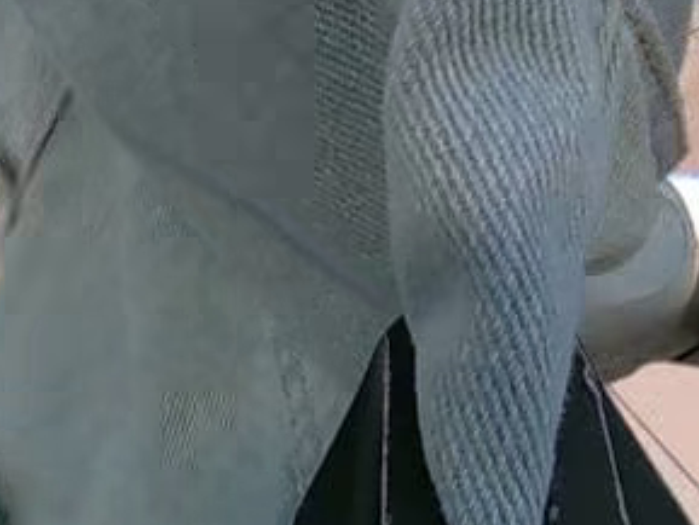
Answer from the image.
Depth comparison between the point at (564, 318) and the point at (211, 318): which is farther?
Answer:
The point at (211, 318)
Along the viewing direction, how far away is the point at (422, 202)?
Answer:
72 mm
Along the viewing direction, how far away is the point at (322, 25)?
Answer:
100 mm
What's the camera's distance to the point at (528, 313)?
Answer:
71 mm
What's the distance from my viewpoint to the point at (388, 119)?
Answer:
76 mm
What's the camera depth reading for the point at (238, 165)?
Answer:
122 mm
